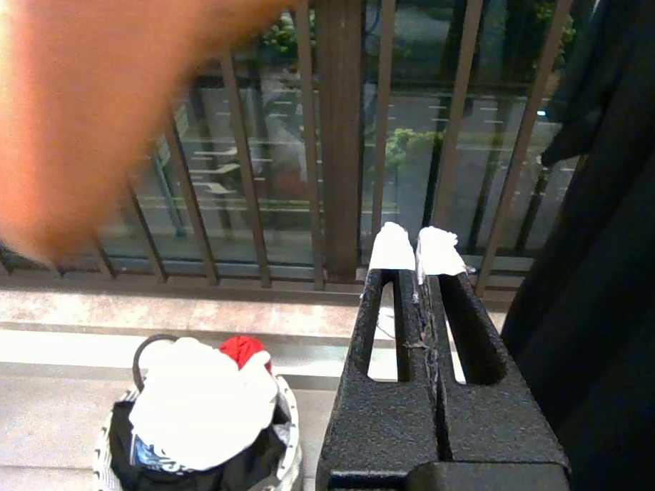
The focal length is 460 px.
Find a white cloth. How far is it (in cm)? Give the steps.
Pixel: (202, 411)
Edge pixels: (146, 375), (267, 426)
Size in the image = √((267 - 146)² + (426 - 375)²) = 131 px
Real size ≈ 23.6 cm
Depth = focal length × real size / size in the image = 460 × 23.6 / 131 = 82.9 cm
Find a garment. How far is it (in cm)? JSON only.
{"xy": [215, 486], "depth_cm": 80.3}
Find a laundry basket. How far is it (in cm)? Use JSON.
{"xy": [277, 489], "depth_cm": 78.8}
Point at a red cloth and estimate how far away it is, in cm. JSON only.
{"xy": [240, 347], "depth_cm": 93.6}
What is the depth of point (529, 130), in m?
0.840
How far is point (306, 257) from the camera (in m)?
1.099
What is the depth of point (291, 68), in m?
0.777
